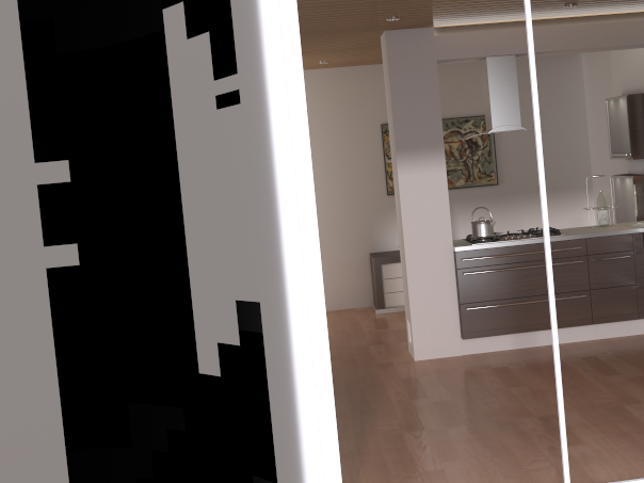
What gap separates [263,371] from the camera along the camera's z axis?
424cm

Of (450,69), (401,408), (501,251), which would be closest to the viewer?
(401,408)

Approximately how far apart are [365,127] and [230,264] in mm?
6529

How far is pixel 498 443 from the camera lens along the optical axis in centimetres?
547

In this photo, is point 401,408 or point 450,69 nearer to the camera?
point 401,408

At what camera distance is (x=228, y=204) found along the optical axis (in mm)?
4176

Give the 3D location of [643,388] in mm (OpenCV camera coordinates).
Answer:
(2147, 988, 6218)

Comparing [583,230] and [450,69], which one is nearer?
[583,230]

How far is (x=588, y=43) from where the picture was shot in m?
7.58

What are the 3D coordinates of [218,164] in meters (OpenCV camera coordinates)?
(-0.45, -0.34, 4.16)

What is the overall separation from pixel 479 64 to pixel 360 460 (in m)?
6.18

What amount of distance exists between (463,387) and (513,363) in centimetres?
74

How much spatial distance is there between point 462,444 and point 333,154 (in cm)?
549

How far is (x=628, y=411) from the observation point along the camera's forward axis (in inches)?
227

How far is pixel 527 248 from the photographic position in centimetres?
764

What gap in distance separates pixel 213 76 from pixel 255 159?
401 mm

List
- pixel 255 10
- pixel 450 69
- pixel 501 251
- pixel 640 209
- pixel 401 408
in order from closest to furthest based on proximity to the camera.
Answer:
pixel 255 10 → pixel 401 408 → pixel 501 251 → pixel 640 209 → pixel 450 69

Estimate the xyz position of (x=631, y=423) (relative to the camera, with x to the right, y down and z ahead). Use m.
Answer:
(1.83, 1.08, 5.52)

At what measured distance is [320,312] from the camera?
13.9 feet

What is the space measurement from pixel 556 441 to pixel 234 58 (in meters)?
2.87

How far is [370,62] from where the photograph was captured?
33.3ft

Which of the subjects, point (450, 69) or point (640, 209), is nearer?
point (640, 209)

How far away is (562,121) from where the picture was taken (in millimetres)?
10571
